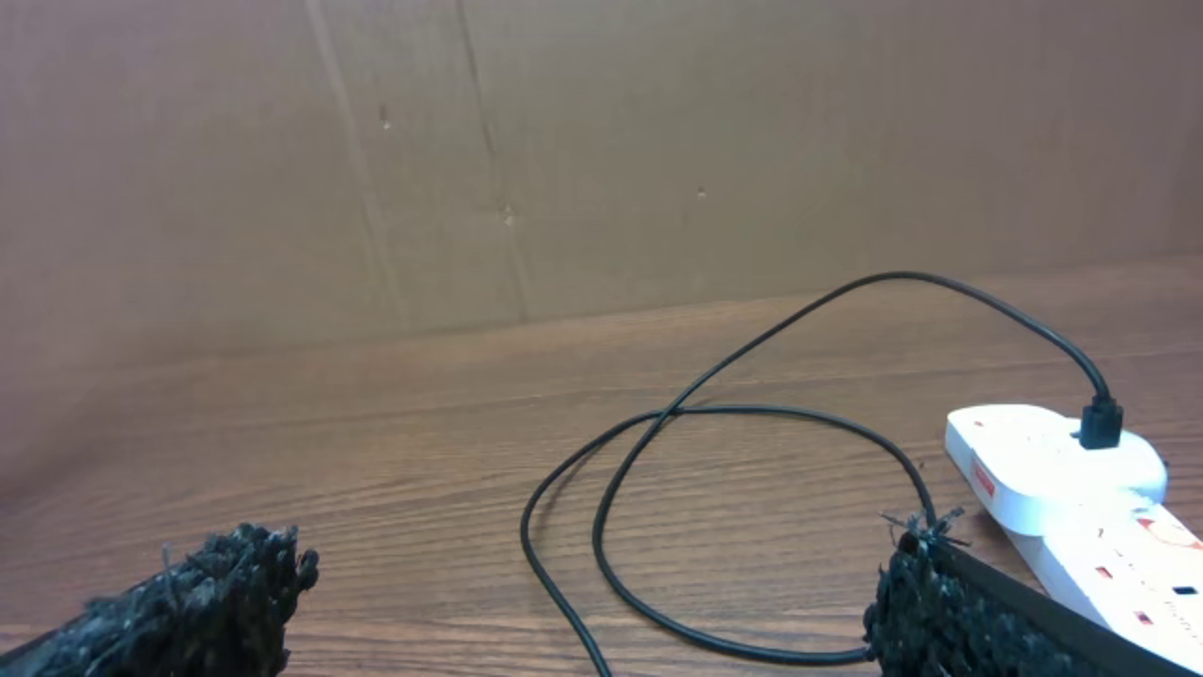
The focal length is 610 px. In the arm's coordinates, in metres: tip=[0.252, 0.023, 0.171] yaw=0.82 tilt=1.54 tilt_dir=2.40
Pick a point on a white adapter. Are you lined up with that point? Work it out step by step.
White adapter: pixel (1072, 497)
Spot straight below the gripper: below the picture
Error right in the picture ≈ 0.186 m
Error up in the picture ≈ 0.135 m
Picture right, in the arm's axes = (cos(yaw), sin(yaw)) = (cos(0.82), sin(0.82)) = (0.682, 0.731)
Picture up, in the arm's axes = (-sin(yaw), cos(yaw)) = (-0.731, 0.682)
Move = error right × picture right + error up × picture up = 0.186 × (0.682, 0.731) + 0.135 × (-0.731, 0.682) = (0.028, 0.228) m
Target = tip + move = (0.252, 0.023) + (0.028, 0.228) = (0.280, 0.251) m
Length of the move = √(0.028² + 0.228²) = 0.230 m
Lined up (within 0.02 m)? 0.230 ≥ 0.02, so no
